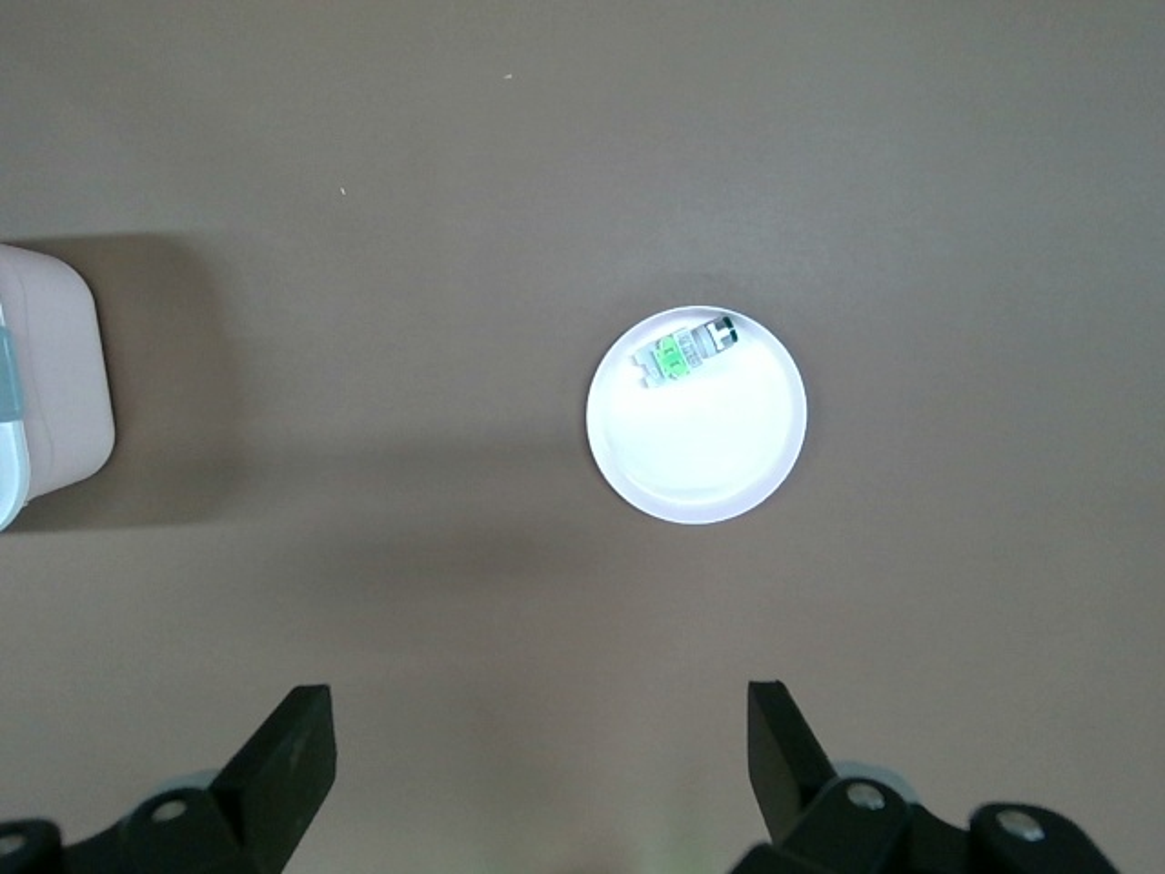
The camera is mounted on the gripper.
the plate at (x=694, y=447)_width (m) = 0.184
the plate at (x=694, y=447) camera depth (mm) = 610
